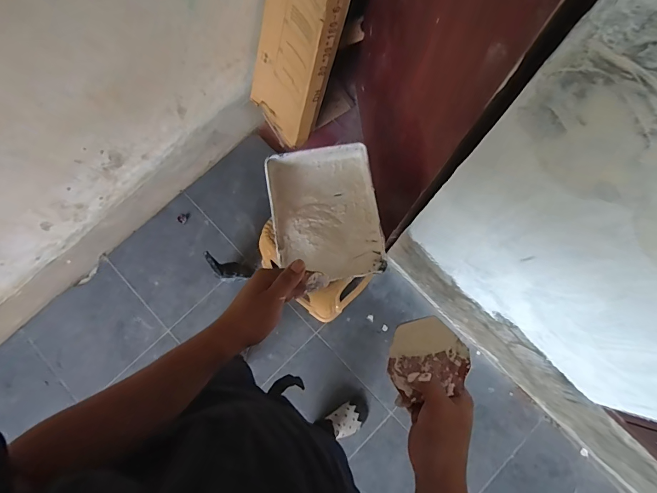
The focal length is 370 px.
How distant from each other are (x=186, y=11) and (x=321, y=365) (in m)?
1.223

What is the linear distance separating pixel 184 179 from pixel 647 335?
153.6 centimetres

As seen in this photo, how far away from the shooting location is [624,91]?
1.205 feet

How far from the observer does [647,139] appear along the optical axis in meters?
0.381

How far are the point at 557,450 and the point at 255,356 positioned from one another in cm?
109.7

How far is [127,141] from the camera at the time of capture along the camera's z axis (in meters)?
1.295

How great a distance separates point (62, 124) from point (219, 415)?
1070mm

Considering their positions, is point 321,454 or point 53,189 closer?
point 321,454

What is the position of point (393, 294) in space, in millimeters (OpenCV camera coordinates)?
(245, 180, 1392)

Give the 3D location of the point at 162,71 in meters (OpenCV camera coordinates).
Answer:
(-0.538, -0.568, 1.191)

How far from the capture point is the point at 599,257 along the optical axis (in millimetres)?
556

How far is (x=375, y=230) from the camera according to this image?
0.976m

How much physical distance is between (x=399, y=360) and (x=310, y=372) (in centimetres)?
91.2

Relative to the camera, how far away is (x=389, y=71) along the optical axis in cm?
105.7

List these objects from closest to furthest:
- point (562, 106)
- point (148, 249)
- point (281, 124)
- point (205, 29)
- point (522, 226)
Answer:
point (562, 106), point (522, 226), point (205, 29), point (148, 249), point (281, 124)

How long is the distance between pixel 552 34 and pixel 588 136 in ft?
0.410

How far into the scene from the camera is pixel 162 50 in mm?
1141

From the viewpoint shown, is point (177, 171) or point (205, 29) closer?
point (205, 29)

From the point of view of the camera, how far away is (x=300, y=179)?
1012 millimetres

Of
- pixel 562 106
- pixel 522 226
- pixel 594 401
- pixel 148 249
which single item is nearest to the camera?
pixel 562 106

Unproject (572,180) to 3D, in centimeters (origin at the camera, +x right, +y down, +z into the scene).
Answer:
(32.9, -8.9, 49.6)

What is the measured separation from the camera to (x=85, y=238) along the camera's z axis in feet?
4.756

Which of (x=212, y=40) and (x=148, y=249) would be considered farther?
(x=148, y=249)
